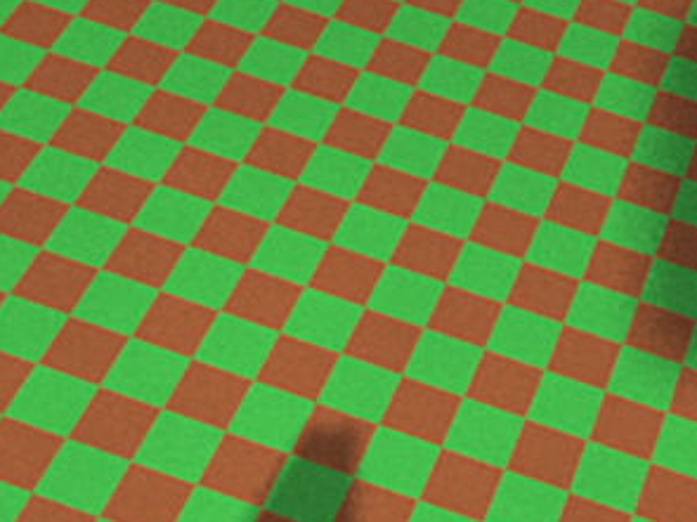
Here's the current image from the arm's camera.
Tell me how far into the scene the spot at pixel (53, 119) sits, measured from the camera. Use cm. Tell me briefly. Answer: 26.3 centimeters from the camera.
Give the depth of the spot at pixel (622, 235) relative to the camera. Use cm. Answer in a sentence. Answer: I'd say 25.5 centimeters.
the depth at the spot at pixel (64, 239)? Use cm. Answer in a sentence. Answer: I'd estimate 24.7 centimeters.
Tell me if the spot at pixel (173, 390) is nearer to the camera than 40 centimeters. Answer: Yes
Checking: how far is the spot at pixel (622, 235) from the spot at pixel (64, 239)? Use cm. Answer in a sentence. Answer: It comes to 8.3 centimeters.
